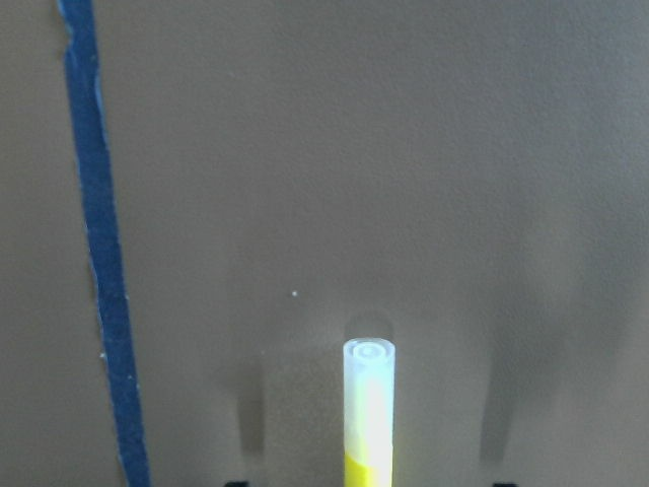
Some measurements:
Along the camera's viewing axis, the spot at pixel (244, 397) is sixteen centimetres out.
The distance of the spot at pixel (215, 157) from the spot at pixel (244, 397) is about eight centimetres.
The distance from the camera to the spot at pixel (362, 275) is fourteen centimetres.
The z-distance from the camera to the spot at pixel (442, 165) is thirteen centimetres.
The depth of the spot at pixel (511, 113) is thirteen centimetres.
Seen from the camera, the spot at pixel (560, 409) lies at a depth of fifteen centimetres.
